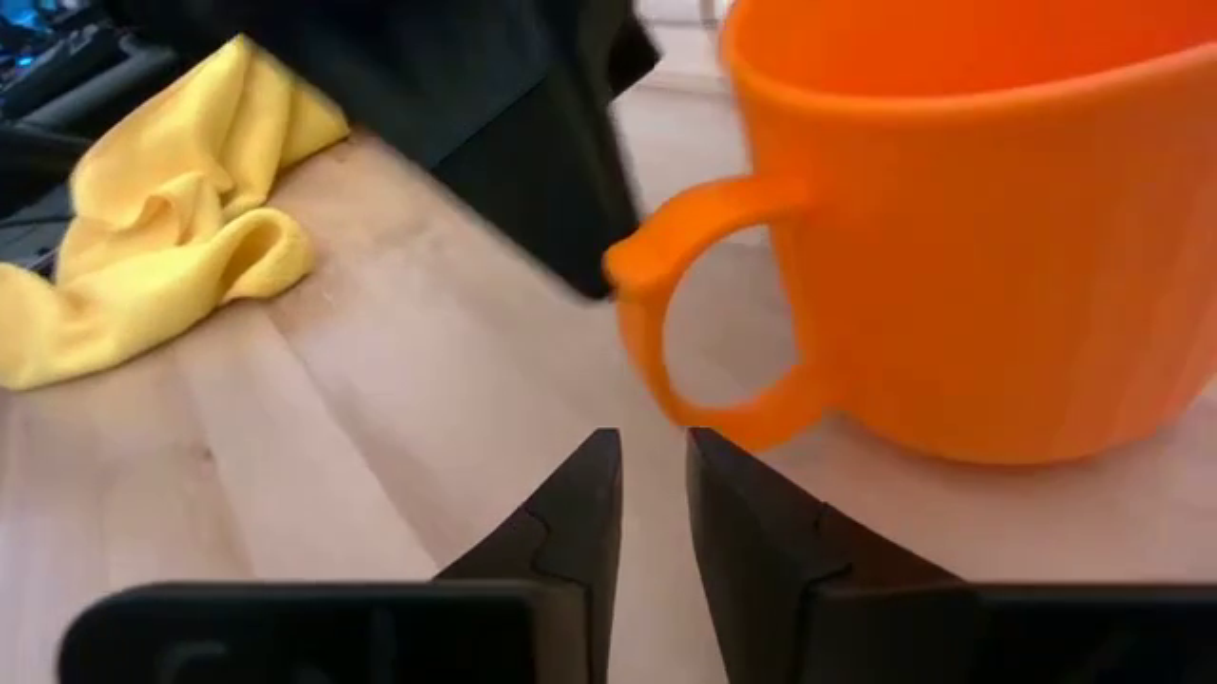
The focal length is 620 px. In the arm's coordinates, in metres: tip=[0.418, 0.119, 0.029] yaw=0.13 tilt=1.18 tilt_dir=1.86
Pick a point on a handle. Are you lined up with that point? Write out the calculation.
Handle: pixel (729, 206)
Going straight down, the gripper lands at: (726, 563)
Error right in the image ≈ 0.022 m
Error up in the image ≈ 0.015 m
Image right, in the arm's axes = (cos(yaw), sin(yaw)) = (cos(0.13), sin(0.13)) = (0.992, 0.130)
Image up, in the arm's axes = (-sin(yaw), cos(yaw)) = (-0.130, 0.992)
Move = error right * image right + error up * image up = 0.022 * (0.992, 0.130) + 0.015 * (-0.130, 0.992) = (0.020, 0.018) m
Goal = tip + move = (0.418, 0.119) + (0.020, 0.018) = (0.438, 0.137) m
Length of the move = sqrt(0.020^2 + 0.018^2) = 0.027 m
Lined up (within 0.02 m)? 0.027 >= 0.02, so no
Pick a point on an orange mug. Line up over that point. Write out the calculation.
Orange mug: pixel (978, 189)
Going straight down, the gripper lands at: (726, 563)
Error right in the image ≈ 0.051 m
Error up in the image ≈ 0.002 m
Image right, in the arm's axes = (cos(yaw), sin(yaw)) = (cos(0.13), sin(0.13)) = (0.992, 0.130)
Image up, in the arm's axes = (-sin(yaw), cos(yaw)) = (-0.130, 0.992)
Move = error right * image right + error up * image up = 0.051 * (0.992, 0.130) + 0.002 * (-0.130, 0.992) = (0.050, 0.009) m
Goal = tip + move = (0.418, 0.119) + (0.050, 0.009) = (0.468, 0.128) m
Length of the move = sqrt(0.050^2 + 0.009^2) = 0.051 m
Lined up before the move (within 0.02 m)? 0.051 >= 0.02, so no
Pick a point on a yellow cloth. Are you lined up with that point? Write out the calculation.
Yellow cloth: pixel (175, 247)
Going straight down, the gripper lands at: (726, 563)
Error right in the image ≈ -0.284 m
Error up in the image ≈ 0.227 m
Image right, in the arm's axes = (cos(yaw), sin(yaw)) = (cos(0.13), sin(0.13)) = (0.992, 0.130)
Image up, in the arm's axes = (-sin(yaw), cos(yaw)) = (-0.130, 0.992)
Move = error right * image right + error up * image up = -0.284 * (0.992, 0.130) + 0.227 * (-0.130, 0.992) = (-0.311, 0.188) m
Goal = tip + move = (0.418, 0.119) + (-0.311, 0.188) = (0.107, 0.307) m
Length of the move = sqrt((-0.311)^2 + 0.188^2) = 0.363 m
Lined up (within 0.02 m)? 0.363 >= 0.02, so no
